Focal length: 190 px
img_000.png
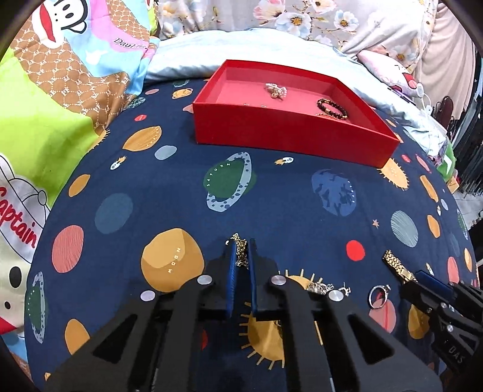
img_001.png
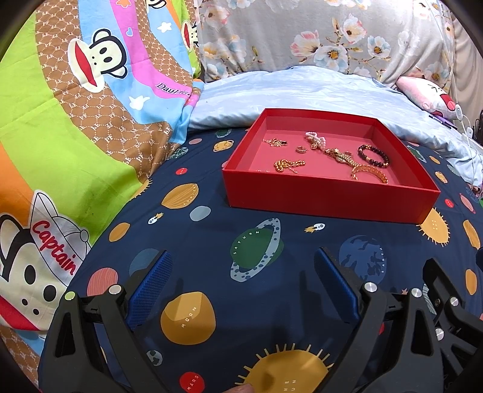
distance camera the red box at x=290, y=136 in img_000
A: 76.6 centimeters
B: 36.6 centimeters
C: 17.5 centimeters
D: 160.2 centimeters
C
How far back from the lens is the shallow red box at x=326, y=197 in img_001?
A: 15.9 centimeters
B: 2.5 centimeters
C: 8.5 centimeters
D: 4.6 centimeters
A
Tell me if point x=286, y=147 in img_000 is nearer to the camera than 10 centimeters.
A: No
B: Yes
A
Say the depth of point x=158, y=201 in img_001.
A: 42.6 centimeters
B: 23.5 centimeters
B
